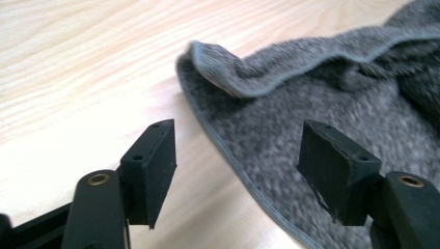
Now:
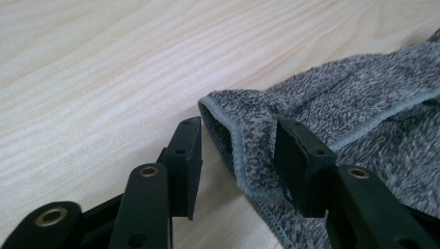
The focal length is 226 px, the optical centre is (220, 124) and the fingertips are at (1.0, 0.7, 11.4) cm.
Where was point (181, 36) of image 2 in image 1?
[165, 26]
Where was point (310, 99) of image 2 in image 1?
[269, 63]
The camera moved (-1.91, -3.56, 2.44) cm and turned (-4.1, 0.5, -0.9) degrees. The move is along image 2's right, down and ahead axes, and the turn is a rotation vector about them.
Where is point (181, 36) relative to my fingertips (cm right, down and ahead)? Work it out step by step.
Match in image 1: (165, 26)
Lens distortion: small
Corrected for the turn = (165, 26) rotated by (4.1, -0.5, 0.9) degrees = (163, 5)
Shift in y = 5 - 36 = -31 px
Pixels from centre = 5 - 124 = -119 px
Depth = (focal length * move down - pixels from centre * move ahead) / shift = (226 * (-3.56) - (-119) * 2.44) / (-31) = (-804.56 - (-290.36)) / (-31) = -514.2 / (-31) = 16.6 cm
Right of the camera = (x - centre x) * depth / focal length = (181 - 220) * 16.6 / 226 = -2.9 cm
Down from the camera = (y - centre y) * depth / focal length = (36 - 124) * 16.6 / 226 = -6.5 cm
From the fingertips = (right, down, depth) - fingertips = (-2.9, -6.5, 16.6) - (1.0, 0.7, 11.4) = (-3.9, -7.2, 5.2) cm
If I closed now, would that point be between the fingertips? no
